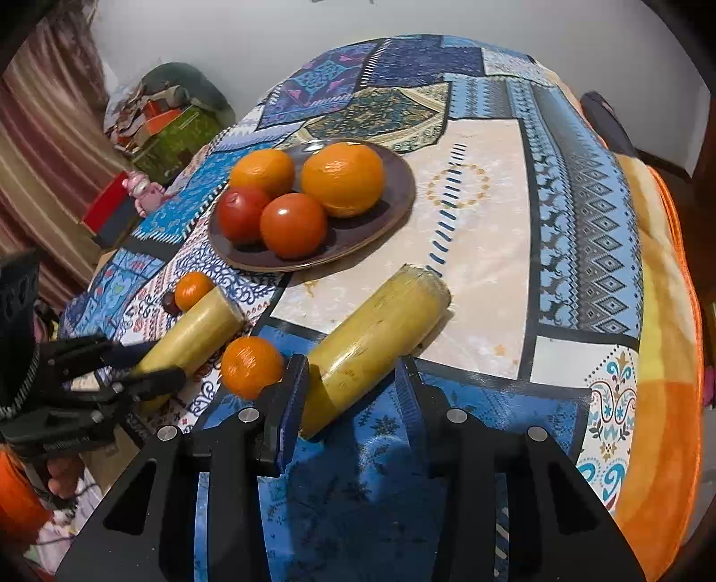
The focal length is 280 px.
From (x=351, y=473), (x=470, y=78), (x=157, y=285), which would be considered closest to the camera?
(x=351, y=473)

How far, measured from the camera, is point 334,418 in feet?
0.42

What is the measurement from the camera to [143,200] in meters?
0.77

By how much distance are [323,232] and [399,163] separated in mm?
113

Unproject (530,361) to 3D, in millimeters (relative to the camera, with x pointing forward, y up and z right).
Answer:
(121, -34, 95)

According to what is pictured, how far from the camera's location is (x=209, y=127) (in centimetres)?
127.1

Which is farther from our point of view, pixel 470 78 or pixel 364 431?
pixel 470 78

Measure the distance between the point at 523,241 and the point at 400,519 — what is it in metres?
0.17

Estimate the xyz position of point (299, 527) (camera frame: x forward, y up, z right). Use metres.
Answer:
(0.104, -0.118, -0.026)

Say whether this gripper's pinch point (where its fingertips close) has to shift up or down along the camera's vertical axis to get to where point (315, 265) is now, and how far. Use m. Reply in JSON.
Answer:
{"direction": "up", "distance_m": 0.057}

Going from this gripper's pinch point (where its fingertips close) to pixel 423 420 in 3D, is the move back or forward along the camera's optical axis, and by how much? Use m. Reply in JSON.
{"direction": "back", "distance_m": 0.054}

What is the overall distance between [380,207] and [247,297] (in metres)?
0.12

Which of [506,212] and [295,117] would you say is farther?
[295,117]

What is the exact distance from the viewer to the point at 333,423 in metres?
0.14

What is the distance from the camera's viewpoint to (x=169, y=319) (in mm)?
203

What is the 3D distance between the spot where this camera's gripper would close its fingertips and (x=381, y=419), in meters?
0.03

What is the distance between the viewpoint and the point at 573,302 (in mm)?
121

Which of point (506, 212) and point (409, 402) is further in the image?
point (506, 212)

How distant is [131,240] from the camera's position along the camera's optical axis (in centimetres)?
34.2

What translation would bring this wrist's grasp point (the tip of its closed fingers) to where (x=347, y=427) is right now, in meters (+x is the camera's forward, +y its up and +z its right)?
(0.005, -0.032, -0.003)

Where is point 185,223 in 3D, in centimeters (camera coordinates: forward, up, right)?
(29.3, 9.1, -20.6)

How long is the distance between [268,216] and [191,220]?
0.18 meters

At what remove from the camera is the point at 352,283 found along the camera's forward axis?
0.18 metres

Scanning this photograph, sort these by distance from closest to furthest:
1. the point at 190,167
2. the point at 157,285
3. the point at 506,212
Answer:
the point at 506,212
the point at 157,285
the point at 190,167

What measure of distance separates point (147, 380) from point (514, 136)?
1.185 feet

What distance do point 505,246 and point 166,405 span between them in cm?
25.6

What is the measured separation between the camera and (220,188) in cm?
31.0
